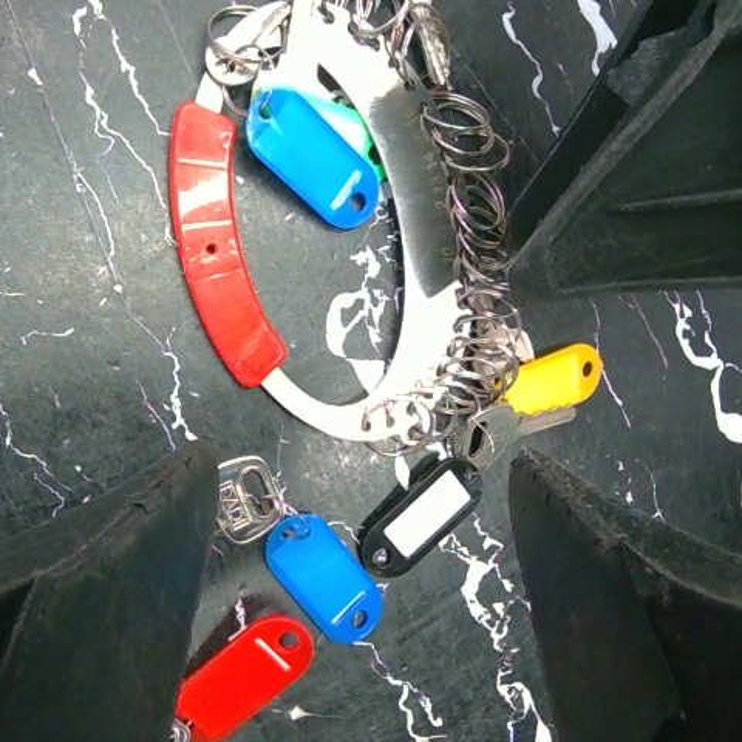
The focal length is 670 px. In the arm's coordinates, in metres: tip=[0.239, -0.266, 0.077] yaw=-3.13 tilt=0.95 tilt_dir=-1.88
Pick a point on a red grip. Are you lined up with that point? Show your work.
Red grip: pixel (245, 339)
Going straight down, the gripper lands at: (283, 435)
Error right in the image ≈ -0.013 m
Error up in the image ≈ 0.029 m
Image right, in the arm's axes = (cos(yaw), sin(yaw)) = (cos(-3.13), sin(-3.13)) = (-1.000, -0.012)
Image up, in the arm's axes = (-sin(yaw), cos(yaw)) = (0.012, -1.000)
Move = error right * image right + error up * image up = -0.013 * (-1.000, -0.012) + 0.029 * (0.012, -1.000) = (0.013, -0.029) m
New position = tip + move = (0.239, -0.266) + (0.013, -0.029) = (0.252, -0.295) m
Distance to move = sqrt(0.013^2 + (-0.029)^2) = 0.032 m
Lined up (within 0.02 m)? 0.032 >= 0.02, so no
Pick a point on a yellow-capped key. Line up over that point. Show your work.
Yellow-capped key: pixel (558, 379)
Going straight down, the gripper lands at: (283, 435)
Error right in the image ≈ 0.098 m
Error up in the image ≈ 0.018 m
Image right, in the arm's axes = (cos(yaw), sin(yaw)) = (cos(-3.13), sin(-3.13)) = (-1.000, -0.012)
Image up, in the arm's axes = (-sin(yaw), cos(yaw)) = (0.012, -1.000)
Move = error right * image right + error up * image up = 0.098 * (-1.000, -0.012) + 0.018 * (0.012, -1.000) = (-0.098, -0.019) m
New position = tip + move = (0.239, -0.266) + (-0.098, -0.019) = (0.141, -0.285) m
Distance to move = sqrt((-0.098)^2 + (-0.019)^2) = 0.100 m
Lined up before moving (within 0.02 m)? 0.100 >= 0.02, so no
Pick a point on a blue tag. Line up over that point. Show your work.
Blue tag: pixel (313, 563)
Going straight down, the gripper lands at: (283, 435)
Error right in the image ≈ 0.009 m
Error up in the image ≈ -0.039 m
Image right, in the arm's axes = (cos(yaw), sin(yaw)) = (cos(-3.13), sin(-3.13)) = (-1.000, -0.012)
Image up, in the arm's axes = (-sin(yaw), cos(yaw)) = (0.012, -1.000)
Move = error right * image right + error up * image up = 0.009 * (-1.000, -0.012) + (-0.039) * (0.012, -1.000) = (-0.009, 0.039) m
New position = tip + move = (0.239, -0.266) + (-0.009, 0.039) = (0.230, -0.227) m
Distance to move = sqrt((-0.009)^2 + 0.039^2) = 0.040 m
Lined up before moving (within 0.02 m)? 0.040 >= 0.02, so no
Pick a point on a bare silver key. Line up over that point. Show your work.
Bare silver key: pixel (500, 425)
Going straight down, the gripper lands at: (283, 435)
Error right in the image ≈ 0.076 m
Error up in the image ≈ 0.001 m
Image right, in the arm's axes = (cos(yaw), sin(yaw)) = (cos(-3.13), sin(-3.13)) = (-1.000, -0.012)
Image up, in the arm's axes = (-sin(yaw), cos(yaw)) = (0.012, -1.000)
Move = error right * image right + error up * image up = 0.076 * (-1.000, -0.012) + 0.001 * (0.012, -1.000) = (-0.076, -0.002) m
New position = tip + move = (0.239, -0.266) + (-0.076, -0.002) = (0.163, -0.268) m
Distance to move = sqrt((-0.076)^2 + (-0.002)^2) = 0.076 m
Lined up before moving (within 0.02 m)? 0.076 >= 0.02, so no
